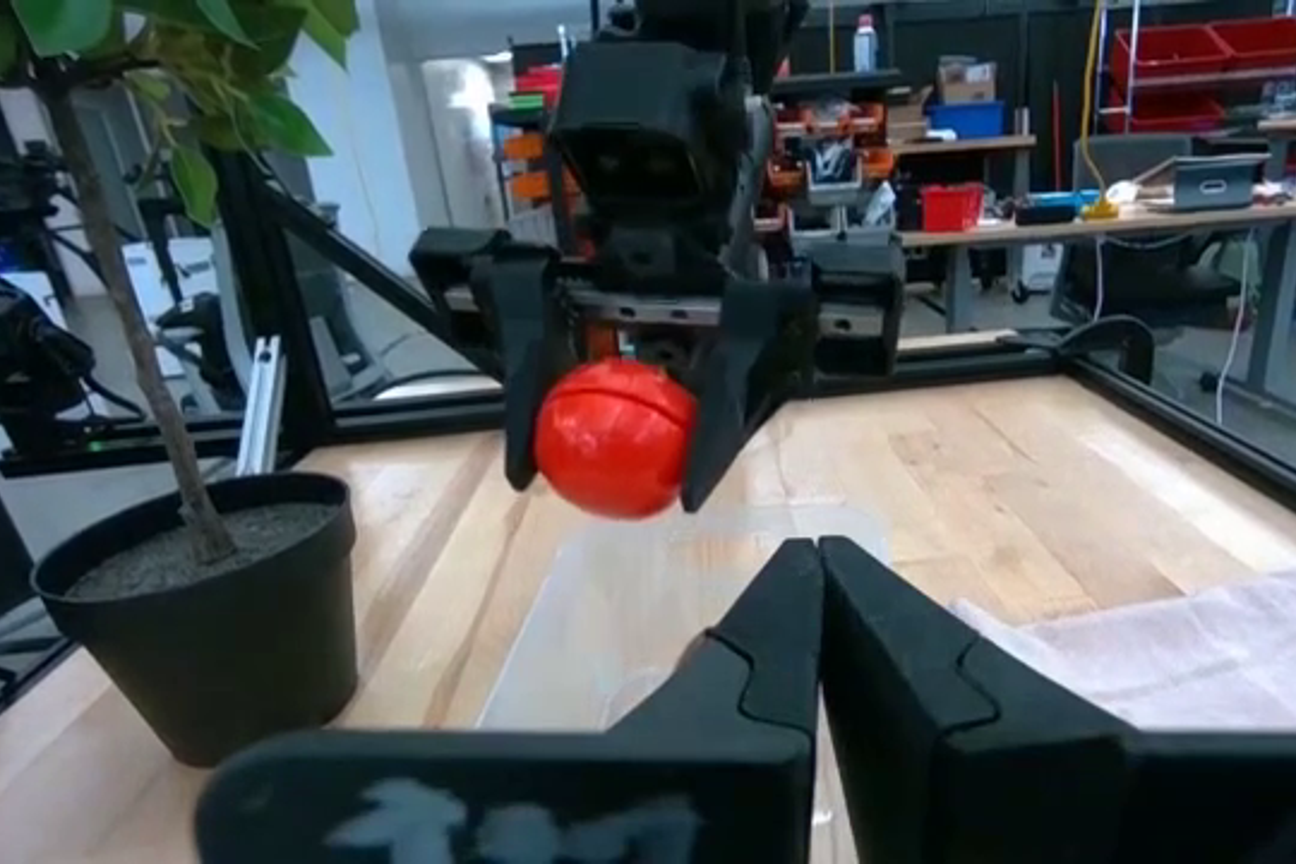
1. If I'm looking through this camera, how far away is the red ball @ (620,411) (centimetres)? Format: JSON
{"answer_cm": 24.1}
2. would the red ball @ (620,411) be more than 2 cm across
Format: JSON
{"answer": true}
